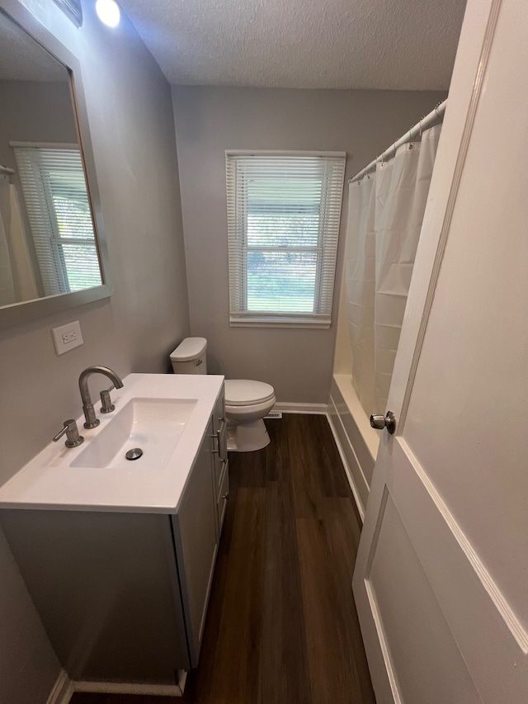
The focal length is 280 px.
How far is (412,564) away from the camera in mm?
742

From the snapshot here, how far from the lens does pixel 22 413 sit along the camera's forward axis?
31.3 inches

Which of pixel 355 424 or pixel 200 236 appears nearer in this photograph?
pixel 355 424

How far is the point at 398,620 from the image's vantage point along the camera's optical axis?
811mm

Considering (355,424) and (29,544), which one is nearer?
(29,544)

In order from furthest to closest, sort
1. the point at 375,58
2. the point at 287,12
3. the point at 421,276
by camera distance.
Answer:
the point at 375,58, the point at 287,12, the point at 421,276

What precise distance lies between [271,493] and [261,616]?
0.62 m

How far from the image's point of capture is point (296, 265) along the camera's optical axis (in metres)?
2.20

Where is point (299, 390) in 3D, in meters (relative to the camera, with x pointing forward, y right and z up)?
(2.55, 0.32, -0.35)

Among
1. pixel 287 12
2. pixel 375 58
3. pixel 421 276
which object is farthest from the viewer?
pixel 375 58

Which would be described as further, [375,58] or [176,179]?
[176,179]

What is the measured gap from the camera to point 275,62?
5.16 ft

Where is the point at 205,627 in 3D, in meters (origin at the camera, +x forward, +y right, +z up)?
(1.14, -0.24, -1.11)

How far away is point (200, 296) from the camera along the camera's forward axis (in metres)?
2.29

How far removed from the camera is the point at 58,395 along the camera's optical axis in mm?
928

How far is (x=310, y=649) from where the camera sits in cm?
109

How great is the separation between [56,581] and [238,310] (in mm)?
1857

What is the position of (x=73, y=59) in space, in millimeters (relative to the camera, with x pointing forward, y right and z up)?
(930, -628, 964)

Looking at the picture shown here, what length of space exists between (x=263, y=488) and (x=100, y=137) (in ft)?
6.39

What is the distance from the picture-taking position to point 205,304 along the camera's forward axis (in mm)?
2312

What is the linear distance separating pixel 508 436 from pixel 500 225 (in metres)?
0.35

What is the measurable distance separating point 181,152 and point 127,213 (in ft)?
3.18

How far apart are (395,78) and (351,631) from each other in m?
2.85
